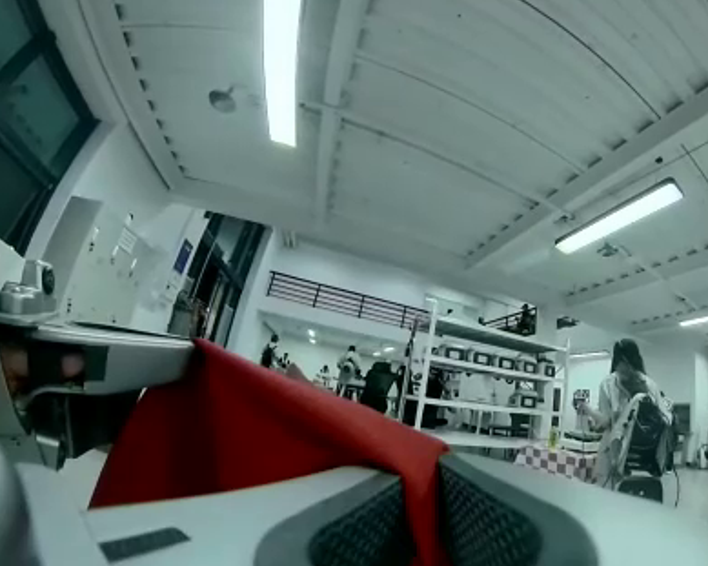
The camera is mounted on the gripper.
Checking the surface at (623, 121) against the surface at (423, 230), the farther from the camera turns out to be the surface at (423, 230).
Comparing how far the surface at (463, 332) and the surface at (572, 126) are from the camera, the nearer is the surface at (572, 126).
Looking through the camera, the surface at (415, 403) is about 3.1 m away.
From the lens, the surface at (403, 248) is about 3.5 m away.
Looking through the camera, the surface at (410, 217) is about 3.0 m away.
